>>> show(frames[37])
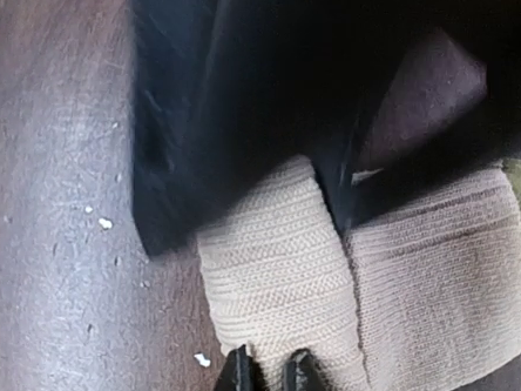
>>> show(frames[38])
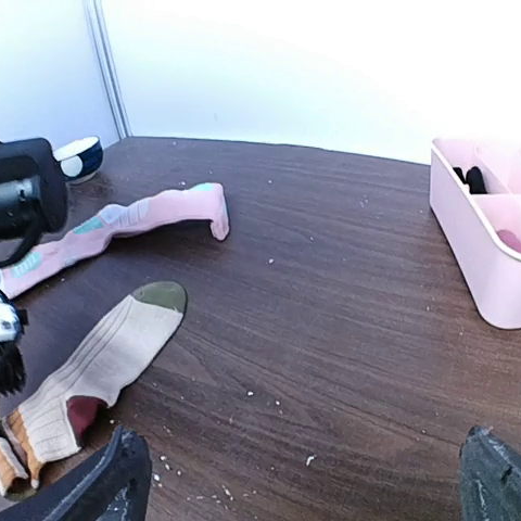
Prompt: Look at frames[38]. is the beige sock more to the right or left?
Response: left

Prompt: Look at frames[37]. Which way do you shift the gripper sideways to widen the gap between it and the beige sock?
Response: left

